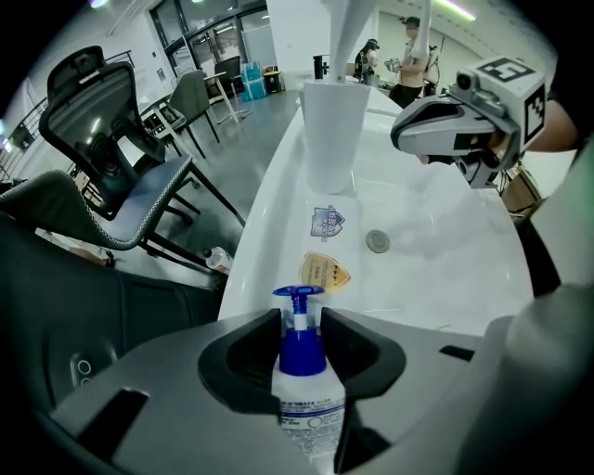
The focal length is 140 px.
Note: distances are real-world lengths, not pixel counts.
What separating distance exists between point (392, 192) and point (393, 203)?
0.030 metres

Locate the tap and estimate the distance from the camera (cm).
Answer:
[329,134], 10.1 cm

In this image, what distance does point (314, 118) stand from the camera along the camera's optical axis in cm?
9.3

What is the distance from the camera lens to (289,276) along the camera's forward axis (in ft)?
0.411

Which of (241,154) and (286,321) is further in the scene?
(241,154)

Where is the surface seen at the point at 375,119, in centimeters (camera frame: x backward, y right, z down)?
(-24.2, 18.1, -28.6)

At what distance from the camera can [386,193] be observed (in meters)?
0.306

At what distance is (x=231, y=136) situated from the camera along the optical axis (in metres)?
1.381

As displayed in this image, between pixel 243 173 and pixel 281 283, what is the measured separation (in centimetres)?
113.3

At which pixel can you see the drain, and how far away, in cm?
(378, 242), 28.4 cm

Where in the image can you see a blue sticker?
[327,224]

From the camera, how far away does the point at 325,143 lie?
0.356 ft

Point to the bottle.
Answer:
[303,391]

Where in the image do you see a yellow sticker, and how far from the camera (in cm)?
(325,272), 12.8 cm

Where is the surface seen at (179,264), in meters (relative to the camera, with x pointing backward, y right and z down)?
(-0.703, -0.726, 0.150)

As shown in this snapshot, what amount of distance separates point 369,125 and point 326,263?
0.327 m

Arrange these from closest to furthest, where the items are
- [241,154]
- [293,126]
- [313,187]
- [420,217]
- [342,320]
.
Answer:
1. [342,320]
2. [313,187]
3. [293,126]
4. [420,217]
5. [241,154]

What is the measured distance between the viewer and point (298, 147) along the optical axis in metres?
0.173

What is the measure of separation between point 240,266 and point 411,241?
0.344 metres

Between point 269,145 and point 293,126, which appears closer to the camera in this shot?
point 293,126

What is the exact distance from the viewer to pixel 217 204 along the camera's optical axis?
86.8 centimetres

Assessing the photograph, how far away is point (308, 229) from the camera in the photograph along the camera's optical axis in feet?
0.476
